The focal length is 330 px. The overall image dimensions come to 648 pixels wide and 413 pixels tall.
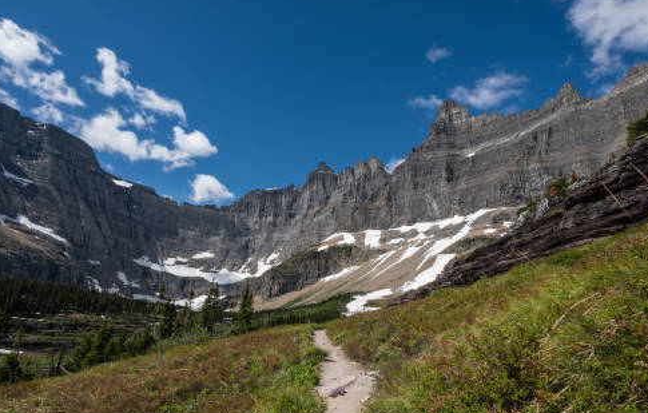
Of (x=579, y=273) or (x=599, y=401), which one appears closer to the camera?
(x=599, y=401)

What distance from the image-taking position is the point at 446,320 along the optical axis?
39.3 feet

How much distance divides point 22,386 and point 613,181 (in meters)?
32.4

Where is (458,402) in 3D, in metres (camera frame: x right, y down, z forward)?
(1.77, 2.64, 4.67)

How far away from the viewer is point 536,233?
27.7 metres

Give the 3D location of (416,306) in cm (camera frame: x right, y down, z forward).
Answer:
(480, 538, 1832)

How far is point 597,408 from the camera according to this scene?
125 inches

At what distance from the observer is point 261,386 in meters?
11.1

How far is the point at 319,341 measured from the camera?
20.1 metres

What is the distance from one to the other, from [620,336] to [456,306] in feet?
36.5

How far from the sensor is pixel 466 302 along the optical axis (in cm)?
1412

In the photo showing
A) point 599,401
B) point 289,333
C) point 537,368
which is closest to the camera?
point 599,401

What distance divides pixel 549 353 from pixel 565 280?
5229mm

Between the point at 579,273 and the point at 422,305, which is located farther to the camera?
the point at 422,305

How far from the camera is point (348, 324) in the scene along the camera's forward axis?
74.2ft

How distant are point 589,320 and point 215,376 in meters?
11.6

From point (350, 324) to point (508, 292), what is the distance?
459 inches

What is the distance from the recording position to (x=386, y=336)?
14294mm

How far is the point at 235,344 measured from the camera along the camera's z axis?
18402mm

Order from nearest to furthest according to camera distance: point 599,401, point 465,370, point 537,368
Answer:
1. point 599,401
2. point 537,368
3. point 465,370

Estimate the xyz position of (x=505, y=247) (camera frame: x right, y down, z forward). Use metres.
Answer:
(16.09, 3.71, 31.34)

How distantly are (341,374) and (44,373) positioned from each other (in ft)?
219

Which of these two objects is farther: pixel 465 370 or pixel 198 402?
pixel 198 402
